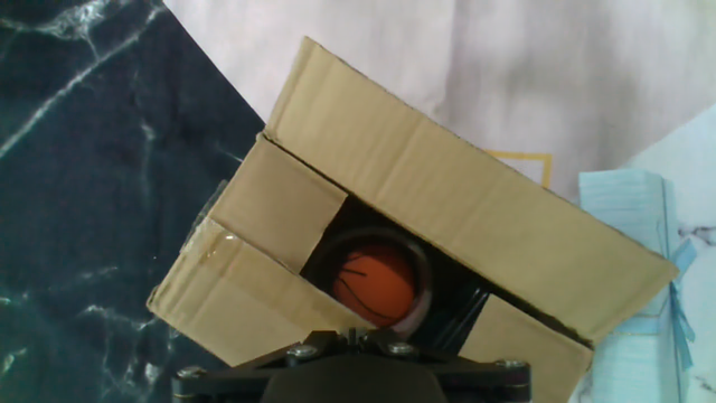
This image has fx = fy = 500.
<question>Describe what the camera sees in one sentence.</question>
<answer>An open cardboard box with an orange ball with dark lines inside sits on a surface with dark marbled and pale areas, next to a light blue item.</answer>
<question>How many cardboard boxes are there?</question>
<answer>One.</answer>
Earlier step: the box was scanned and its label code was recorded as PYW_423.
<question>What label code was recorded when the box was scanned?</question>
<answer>PYW_423</answer>
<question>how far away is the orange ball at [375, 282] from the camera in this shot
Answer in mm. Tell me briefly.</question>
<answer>The distance from the camera to the orange ball at [375, 282] is 340 mm.</answer>
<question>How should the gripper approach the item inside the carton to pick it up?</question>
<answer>From above, through the open top.</answer>
